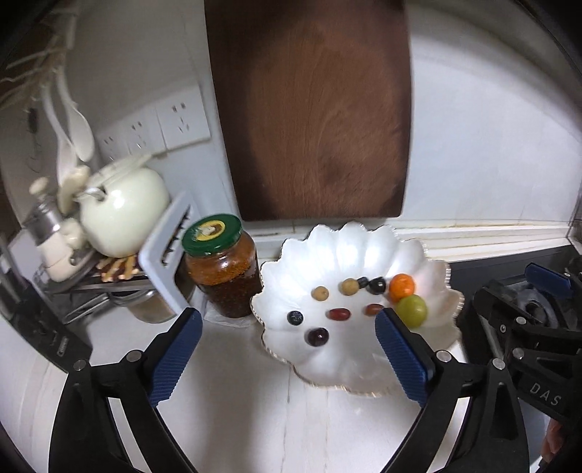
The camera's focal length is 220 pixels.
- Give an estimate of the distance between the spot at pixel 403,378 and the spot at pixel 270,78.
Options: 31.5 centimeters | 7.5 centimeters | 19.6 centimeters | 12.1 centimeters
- 31.5 centimeters
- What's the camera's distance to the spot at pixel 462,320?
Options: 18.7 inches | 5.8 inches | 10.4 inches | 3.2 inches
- 10.4 inches
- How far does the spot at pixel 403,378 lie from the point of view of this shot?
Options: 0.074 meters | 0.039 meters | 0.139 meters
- 0.074 meters
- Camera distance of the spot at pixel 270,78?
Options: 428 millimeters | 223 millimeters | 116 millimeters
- 223 millimeters
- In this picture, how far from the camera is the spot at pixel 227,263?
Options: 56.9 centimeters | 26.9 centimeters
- 26.9 centimeters
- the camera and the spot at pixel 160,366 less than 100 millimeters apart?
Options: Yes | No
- Yes
